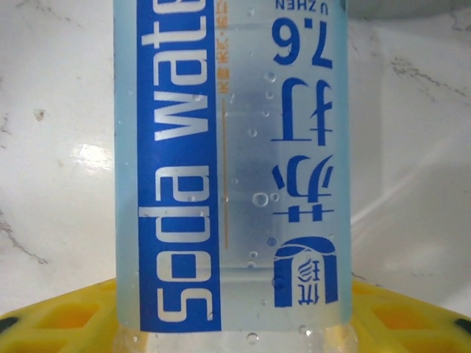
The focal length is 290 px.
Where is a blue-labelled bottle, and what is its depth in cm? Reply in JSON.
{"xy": [232, 193], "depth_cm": 5.7}
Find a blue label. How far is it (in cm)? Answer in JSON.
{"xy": [177, 151], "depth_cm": 5.7}
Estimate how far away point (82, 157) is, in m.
0.117
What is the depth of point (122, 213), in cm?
6.0
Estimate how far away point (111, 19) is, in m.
0.119
